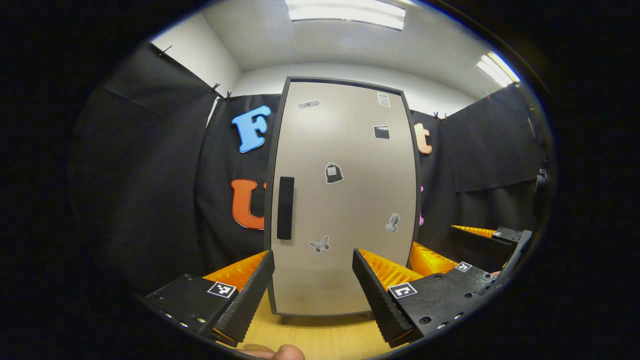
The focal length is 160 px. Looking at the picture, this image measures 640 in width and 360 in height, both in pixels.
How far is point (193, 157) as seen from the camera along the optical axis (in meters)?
0.678

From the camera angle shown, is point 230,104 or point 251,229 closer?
point 251,229

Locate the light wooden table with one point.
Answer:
(310, 334)

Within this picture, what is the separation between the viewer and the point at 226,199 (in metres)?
0.739

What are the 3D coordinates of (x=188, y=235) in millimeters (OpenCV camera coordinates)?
(-718, 334, 604)

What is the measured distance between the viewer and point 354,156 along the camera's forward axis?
14.46 inches

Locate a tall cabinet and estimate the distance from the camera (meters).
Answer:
(345,200), 0.351 meters

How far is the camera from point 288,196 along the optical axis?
0.331 m

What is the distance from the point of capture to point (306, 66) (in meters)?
1.382

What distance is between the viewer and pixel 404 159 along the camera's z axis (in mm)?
377

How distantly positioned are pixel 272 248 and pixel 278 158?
23.5 cm

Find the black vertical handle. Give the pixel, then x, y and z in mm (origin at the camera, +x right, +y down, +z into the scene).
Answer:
(285, 207), at (-72, 63, 327)

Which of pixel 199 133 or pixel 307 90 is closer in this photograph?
pixel 307 90

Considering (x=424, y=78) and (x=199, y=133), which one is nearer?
(x=199, y=133)

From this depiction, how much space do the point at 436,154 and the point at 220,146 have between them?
1410 millimetres

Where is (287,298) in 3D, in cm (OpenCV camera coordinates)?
(-8.5, 34.9, 30.7)

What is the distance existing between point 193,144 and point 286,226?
80.4 cm

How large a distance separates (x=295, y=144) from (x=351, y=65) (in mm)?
1820

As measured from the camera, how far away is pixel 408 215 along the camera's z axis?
1.165 feet

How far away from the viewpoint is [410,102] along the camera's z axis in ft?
3.883
